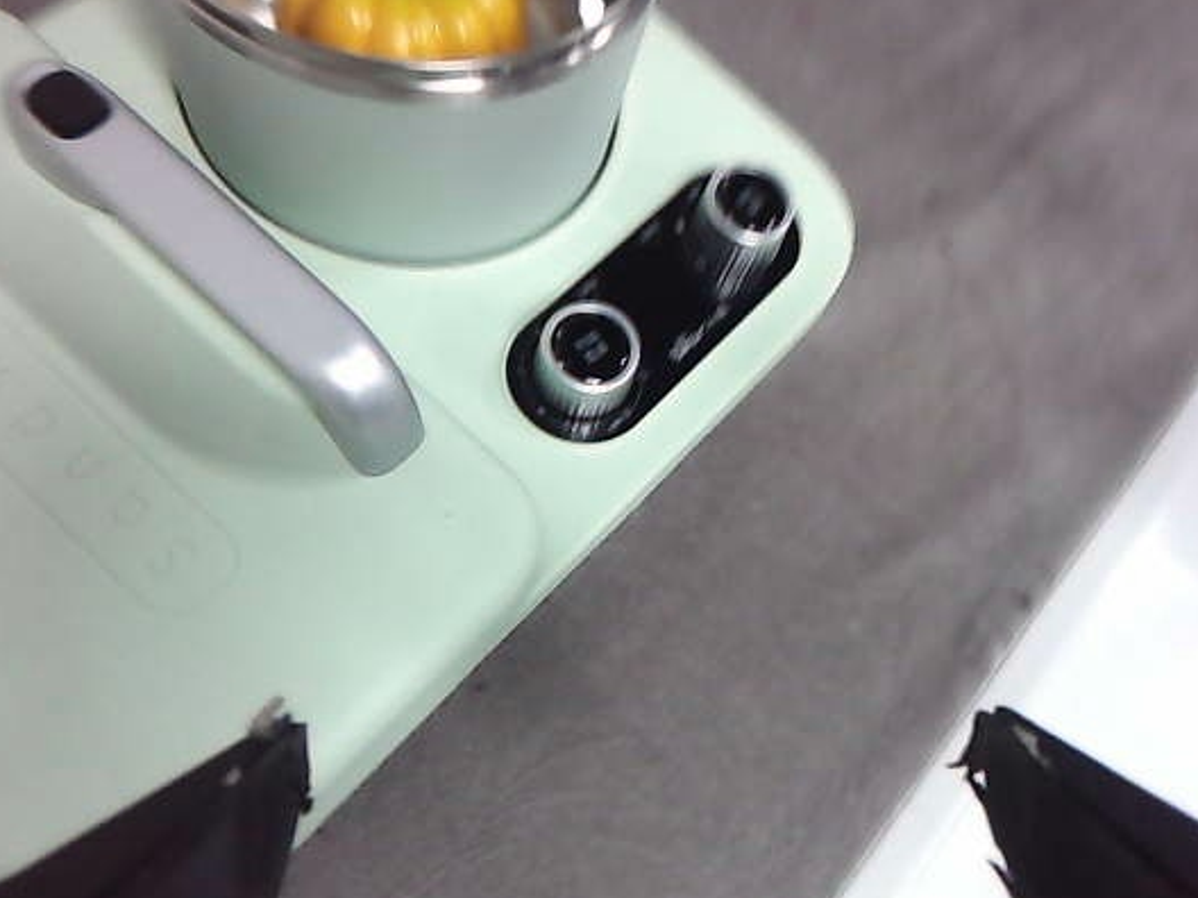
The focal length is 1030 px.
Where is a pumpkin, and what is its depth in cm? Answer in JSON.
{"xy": [411, 7], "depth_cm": 31.0}
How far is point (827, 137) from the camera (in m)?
0.48
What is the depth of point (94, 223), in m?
0.29
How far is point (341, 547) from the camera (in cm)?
28.0
